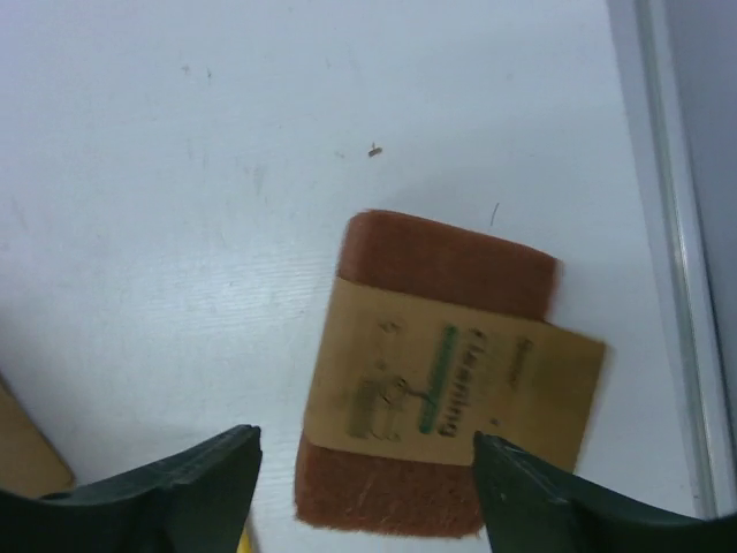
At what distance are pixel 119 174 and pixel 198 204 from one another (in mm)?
54

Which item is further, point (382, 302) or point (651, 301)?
point (651, 301)

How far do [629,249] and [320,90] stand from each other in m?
0.21

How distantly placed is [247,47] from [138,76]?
2.77 inches

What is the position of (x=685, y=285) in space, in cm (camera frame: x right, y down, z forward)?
(20.2, 0.6, 28.3)

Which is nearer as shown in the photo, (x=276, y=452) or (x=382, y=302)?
(x=382, y=302)

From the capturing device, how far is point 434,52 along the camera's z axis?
0.873ft

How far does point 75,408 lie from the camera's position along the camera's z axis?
0.974 feet

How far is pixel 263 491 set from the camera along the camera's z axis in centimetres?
29.4

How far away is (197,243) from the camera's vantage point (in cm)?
28.3

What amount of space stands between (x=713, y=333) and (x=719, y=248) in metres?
0.06

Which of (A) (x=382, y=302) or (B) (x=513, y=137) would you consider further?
(B) (x=513, y=137)

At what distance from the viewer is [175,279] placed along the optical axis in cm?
28.6

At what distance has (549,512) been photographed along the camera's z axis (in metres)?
0.08

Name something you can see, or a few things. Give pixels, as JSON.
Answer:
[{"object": "cleaning-pad packet", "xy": [449, 380]}]

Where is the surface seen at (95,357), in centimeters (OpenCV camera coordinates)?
(-17.7, 5.4, 29.3)

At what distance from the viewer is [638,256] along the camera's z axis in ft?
0.88

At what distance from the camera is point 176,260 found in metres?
0.28
